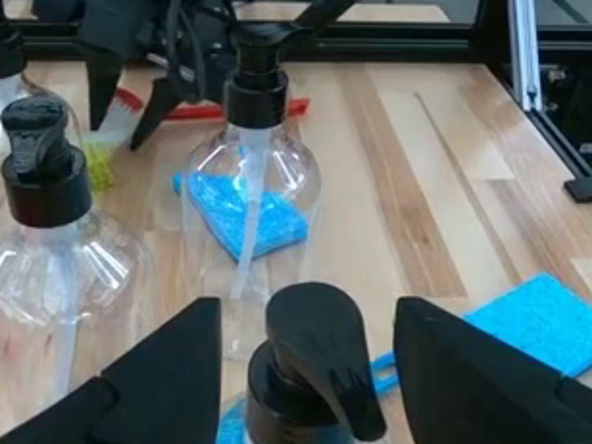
### Is pixel (537,93) nearer the camera than pixel (198,66) is?
no

### Is pixel (45,296) nearer the camera than pixel (443,116) is?
yes

### Is pixel (141,129) nearer the camera than pixel (437,266) is?
no

### Where along the depth axis is pixel (154,352), counting from the camera? Measure in mm.
81 millimetres

### need distance pixel (154,352) to pixel (141,129)
Measure in mm.
463 millimetres

### Give an estimate of the distance between pixel (198,66) and pixel (443,116). Measure in mm.
282 millimetres

